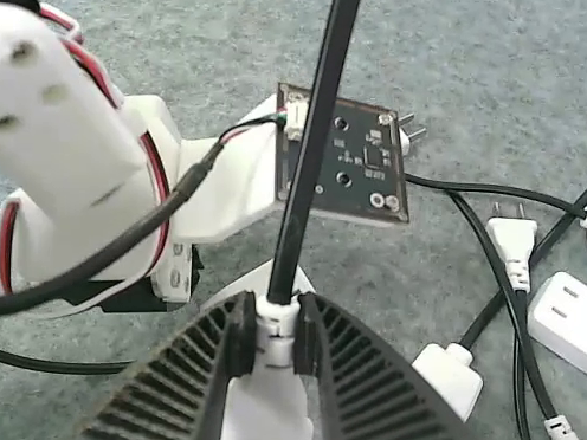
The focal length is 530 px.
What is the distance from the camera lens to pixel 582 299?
239mm

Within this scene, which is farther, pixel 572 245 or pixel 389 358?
pixel 572 245

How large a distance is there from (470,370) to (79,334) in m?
0.177

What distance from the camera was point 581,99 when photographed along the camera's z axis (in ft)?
1.036

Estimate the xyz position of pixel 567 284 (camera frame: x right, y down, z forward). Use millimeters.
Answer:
(126, 30, 242)

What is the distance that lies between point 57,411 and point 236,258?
10.2cm

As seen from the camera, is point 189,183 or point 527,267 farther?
point 527,267

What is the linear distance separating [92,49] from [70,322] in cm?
17.3

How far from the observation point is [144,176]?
15.7 centimetres

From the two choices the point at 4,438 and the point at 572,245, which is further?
the point at 572,245

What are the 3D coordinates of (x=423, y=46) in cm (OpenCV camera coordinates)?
(8.2, -11.0, 33.5)

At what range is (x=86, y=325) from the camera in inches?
10.01

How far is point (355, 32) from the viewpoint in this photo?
340mm

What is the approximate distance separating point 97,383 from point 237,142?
0.483 ft

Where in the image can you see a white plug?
(265, 412)

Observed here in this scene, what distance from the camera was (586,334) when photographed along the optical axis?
0.762ft

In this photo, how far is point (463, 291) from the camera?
0.260 metres

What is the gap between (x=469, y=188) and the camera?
28.3 centimetres
